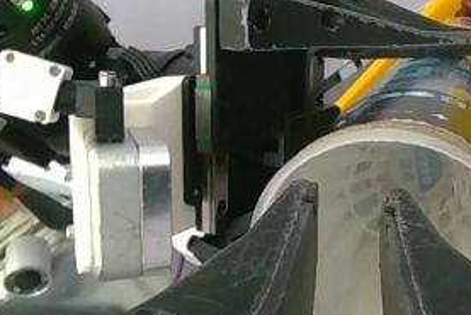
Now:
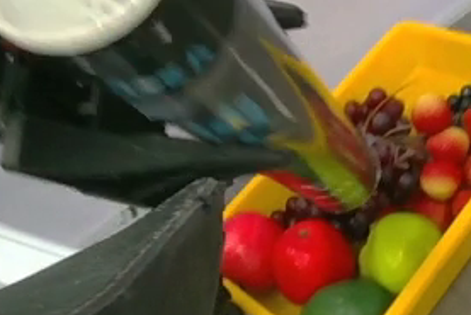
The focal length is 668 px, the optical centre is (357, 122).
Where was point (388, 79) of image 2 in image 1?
out of view
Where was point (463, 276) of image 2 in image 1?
out of view
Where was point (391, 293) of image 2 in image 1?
out of view
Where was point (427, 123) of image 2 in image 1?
out of view
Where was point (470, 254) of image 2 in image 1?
out of view
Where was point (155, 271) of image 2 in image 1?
on the gripper
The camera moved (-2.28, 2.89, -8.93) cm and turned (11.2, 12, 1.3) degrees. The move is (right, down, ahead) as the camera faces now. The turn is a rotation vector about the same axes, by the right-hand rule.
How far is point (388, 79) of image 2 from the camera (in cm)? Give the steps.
Match in image 1: out of view, so can't triangulate
Estimated depth ≈ 79.2 cm
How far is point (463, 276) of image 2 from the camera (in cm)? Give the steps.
Match in image 1: out of view, so can't triangulate
Estimated depth ≈ 59.9 cm
